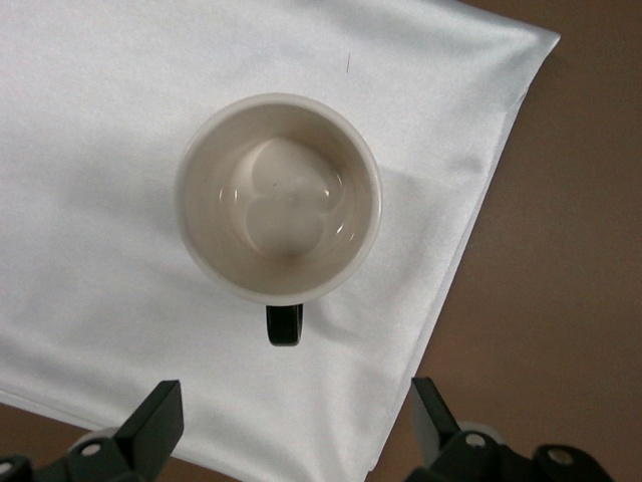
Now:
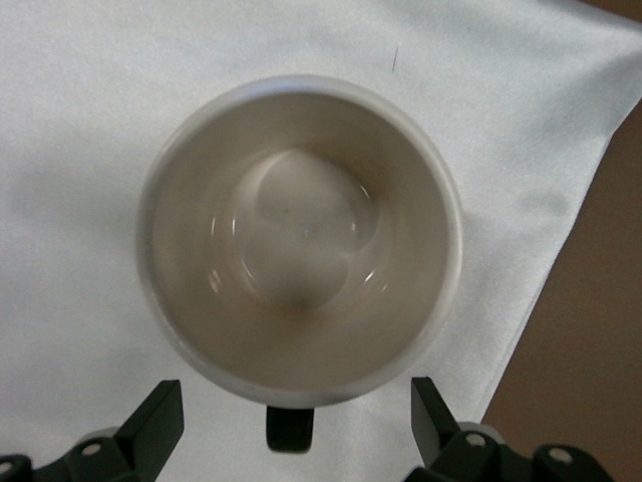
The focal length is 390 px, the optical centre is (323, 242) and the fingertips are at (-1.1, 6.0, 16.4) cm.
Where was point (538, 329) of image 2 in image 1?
[471, 262]
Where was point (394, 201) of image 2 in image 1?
[353, 172]
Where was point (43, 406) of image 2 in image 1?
[107, 342]
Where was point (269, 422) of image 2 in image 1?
[268, 319]
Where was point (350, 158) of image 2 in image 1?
[318, 143]
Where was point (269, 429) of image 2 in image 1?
[269, 326]
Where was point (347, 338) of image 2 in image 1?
[322, 271]
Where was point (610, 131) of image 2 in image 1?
[508, 107]
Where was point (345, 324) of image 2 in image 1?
[323, 263]
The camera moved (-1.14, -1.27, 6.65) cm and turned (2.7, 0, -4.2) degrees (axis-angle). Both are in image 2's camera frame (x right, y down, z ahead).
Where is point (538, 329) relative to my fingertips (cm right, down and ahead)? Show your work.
In image 1: (471, 262)
Lens distortion: small
Without the rotation = (471, 262) rotated by (-2.7, 0, 4.2) degrees = (469, 291)
Disparity in x = 469 - 538 = -69 px
Pixels from centre = 469 - 323 = 146 px
Depth = (focal length × move right - pixels from centre × move ahead) / disparity = (390 × (-1.14) - 146 × 6.65) / (-69) = (-444.6 - 970.9) / (-69) = -1415.5 / (-69) = 20.5 cm
Right of the camera ≈ 11.4 cm
Down from the camera ≈ 4.7 cm
From the fingertips = (right, down, depth) - fingertips = (11.4, 4.7, 20.5) - (-1.1, 6.0, 16.4) = (12.5, -1.3, 4.1) cm
Would the fingertips close on that exact spot? no
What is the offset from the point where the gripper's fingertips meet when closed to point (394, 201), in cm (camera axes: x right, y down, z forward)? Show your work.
In image 1: (353, 172)
Lens distortion: small
Without the rotation = (353, 172) rotated by (-2.7, 0, 4.2) degrees = (357, 193)
Disparity in x = 357 - 394 = -37 px
Pixels from centre = 357 - 323 = 34 px
Depth = (focal length × move right - pixels from centre × move ahead) / disparity = (390 × (-1.14) - 34 × 6.65) / (-37) = (-444.6 - 226.1) / (-37) = -670.7 / (-37) = 18.1 cm
Right of the camera = (x - centre x) × depth / focal length = (394 - 323) × 18.1 / 390 = 3.3 cm
Down from the camera = (y - centre y) × depth / focal length = (201 - 242) × 18.1 / 390 = -1.9 cm
From the fingertips = (right, down, depth) - fingertips = (3.3, -1.9, 18.1) - (-1.1, 6.0, 16.4) = (4.4, -7.9, 1.7) cm
Would the fingertips close on that exact spot? no
